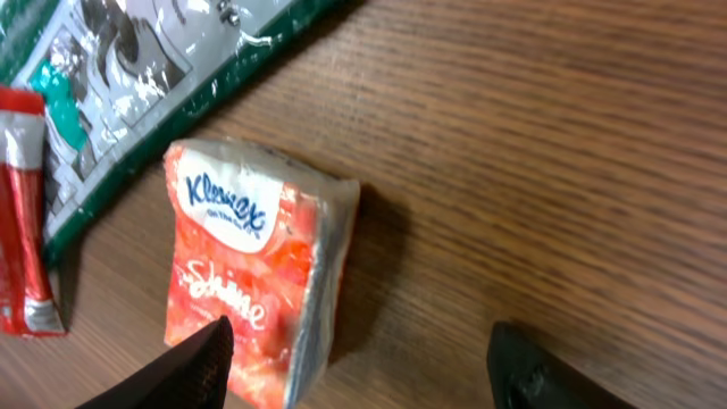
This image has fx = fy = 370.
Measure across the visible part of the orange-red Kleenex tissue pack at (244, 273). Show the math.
True size ≈ 5.4 cm
Endpoints: (173, 260), (338, 291)
Size in pixels = √((338 − 173)² + (291 − 260)²) = 168 px
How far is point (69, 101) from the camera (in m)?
0.145
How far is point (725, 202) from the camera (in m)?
0.073
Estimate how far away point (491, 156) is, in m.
0.091
